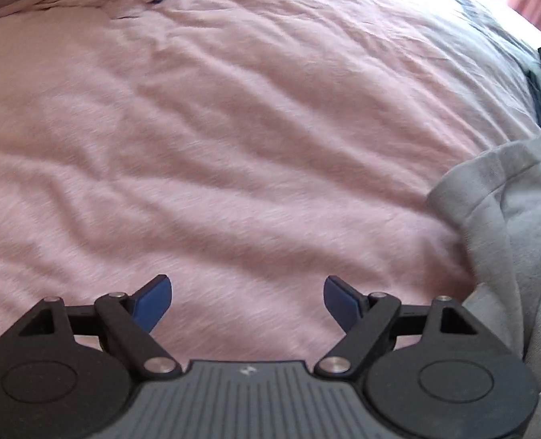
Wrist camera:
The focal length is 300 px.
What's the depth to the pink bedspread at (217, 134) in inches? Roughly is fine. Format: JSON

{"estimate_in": 9}

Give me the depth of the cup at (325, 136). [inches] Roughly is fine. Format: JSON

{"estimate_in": null}

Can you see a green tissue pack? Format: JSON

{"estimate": false}

